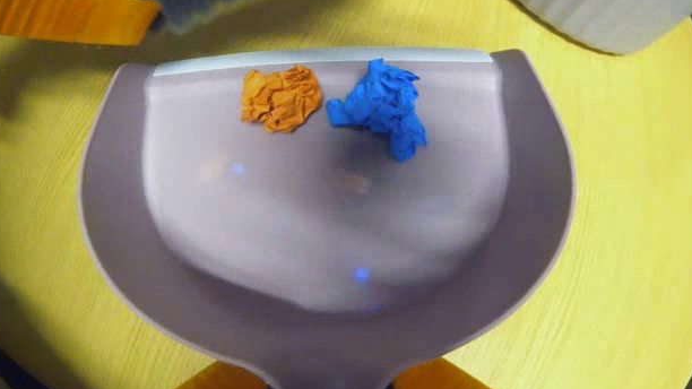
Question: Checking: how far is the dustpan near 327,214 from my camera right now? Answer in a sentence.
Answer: The range from the camera to the dustpan near 327,214 is 171 mm.

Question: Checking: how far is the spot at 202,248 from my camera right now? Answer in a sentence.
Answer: The range from the camera to the spot at 202,248 is 165 mm.

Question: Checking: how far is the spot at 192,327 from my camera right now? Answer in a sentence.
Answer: The range from the camera to the spot at 192,327 is 119 mm.

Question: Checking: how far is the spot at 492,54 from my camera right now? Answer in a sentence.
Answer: The range from the camera to the spot at 492,54 is 177 mm.

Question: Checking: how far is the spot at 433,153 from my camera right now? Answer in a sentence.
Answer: The range from the camera to the spot at 433,153 is 176 mm.

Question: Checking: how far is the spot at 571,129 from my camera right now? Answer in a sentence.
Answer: The range from the camera to the spot at 571,129 is 204 mm.

